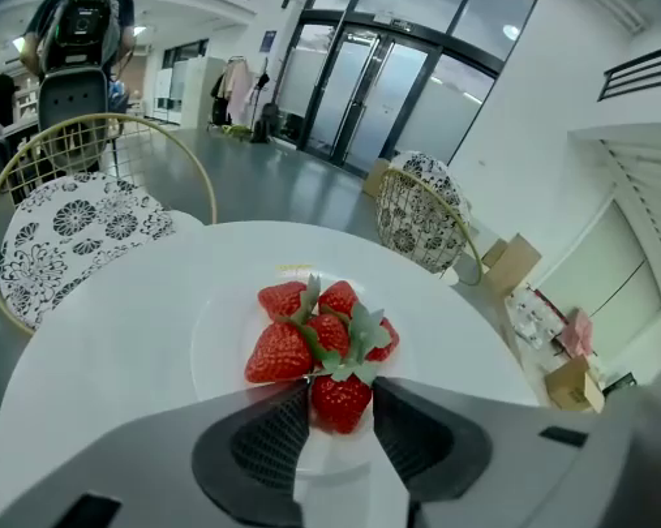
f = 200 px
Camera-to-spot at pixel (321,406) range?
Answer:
About 9.4 centimetres
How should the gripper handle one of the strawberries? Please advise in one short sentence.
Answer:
The strawberry should be held with a light, even grip so that it is not crushed or bruised.
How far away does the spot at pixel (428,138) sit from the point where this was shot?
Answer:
About 263.8 centimetres
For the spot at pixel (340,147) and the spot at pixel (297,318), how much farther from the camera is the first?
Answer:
About 317.9 centimetres
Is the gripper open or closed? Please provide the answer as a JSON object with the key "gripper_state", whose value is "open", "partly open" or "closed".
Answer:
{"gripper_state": "partly open"}
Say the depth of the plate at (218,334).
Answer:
About 10.8 centimetres
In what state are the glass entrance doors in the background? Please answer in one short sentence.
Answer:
The glass entrance doors are shut.
